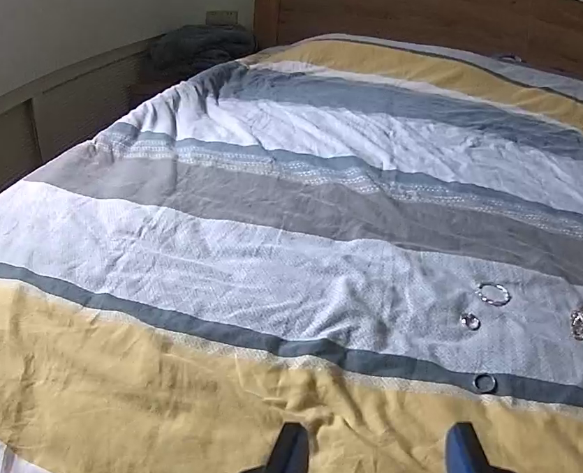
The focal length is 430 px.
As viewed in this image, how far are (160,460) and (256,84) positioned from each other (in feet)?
3.771

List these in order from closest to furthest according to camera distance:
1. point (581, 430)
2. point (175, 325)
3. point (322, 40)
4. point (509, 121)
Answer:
point (581, 430), point (175, 325), point (509, 121), point (322, 40)

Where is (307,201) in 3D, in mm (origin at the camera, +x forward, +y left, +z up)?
(617, -22, 50)

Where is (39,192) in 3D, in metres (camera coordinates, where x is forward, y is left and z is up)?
(0.625, 0.421, 0.091)

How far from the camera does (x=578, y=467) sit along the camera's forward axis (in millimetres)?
256

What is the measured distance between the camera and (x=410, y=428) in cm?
31.0

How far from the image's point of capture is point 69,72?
140.5 centimetres

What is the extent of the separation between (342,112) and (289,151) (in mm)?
285

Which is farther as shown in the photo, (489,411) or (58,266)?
(58,266)

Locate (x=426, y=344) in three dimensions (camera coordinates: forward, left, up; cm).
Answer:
(38.5, -12.8, -10.3)

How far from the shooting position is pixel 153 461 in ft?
0.935

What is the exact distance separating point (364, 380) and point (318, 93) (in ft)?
3.179

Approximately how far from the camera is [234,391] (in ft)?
1.113

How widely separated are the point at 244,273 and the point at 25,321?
0.843 feet

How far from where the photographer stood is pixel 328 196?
633mm

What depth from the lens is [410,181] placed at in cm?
69.3

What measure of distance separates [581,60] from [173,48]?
69.68 inches

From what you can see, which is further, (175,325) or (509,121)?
(509,121)

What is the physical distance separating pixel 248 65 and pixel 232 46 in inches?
18.59

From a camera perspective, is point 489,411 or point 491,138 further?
point 491,138

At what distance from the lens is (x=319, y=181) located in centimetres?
67.9

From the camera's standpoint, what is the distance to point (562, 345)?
376 mm

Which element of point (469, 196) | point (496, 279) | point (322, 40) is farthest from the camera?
point (322, 40)
